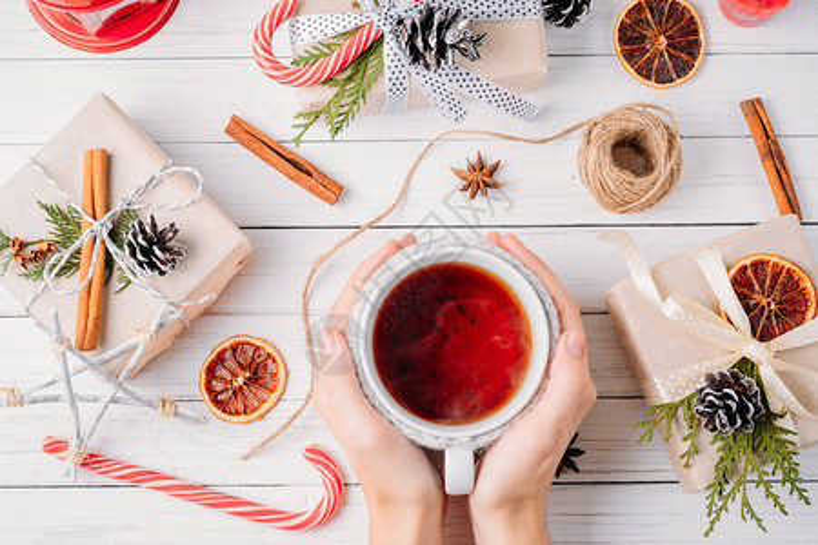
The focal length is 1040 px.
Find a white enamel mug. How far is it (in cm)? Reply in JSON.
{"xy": [493, 422], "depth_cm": 44.4}
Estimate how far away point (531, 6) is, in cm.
52.0
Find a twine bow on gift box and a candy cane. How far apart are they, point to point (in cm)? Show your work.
Twine bow on gift box: at (106, 229), depth ≈ 50.7 cm
Candy cane: at (217, 496), depth ≈ 52.3 cm
Difference across the image ≈ 14.2 cm
Depth difference = 52.3 - 50.7 = 1.6 cm
Straight-line distance = √(difference across the image² + depth difference²) = √(14.2² + 1.6²) = 14.3 cm
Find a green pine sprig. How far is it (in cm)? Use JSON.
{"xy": [737, 456], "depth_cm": 49.5}
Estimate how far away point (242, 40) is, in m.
0.549
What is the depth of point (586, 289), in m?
0.536
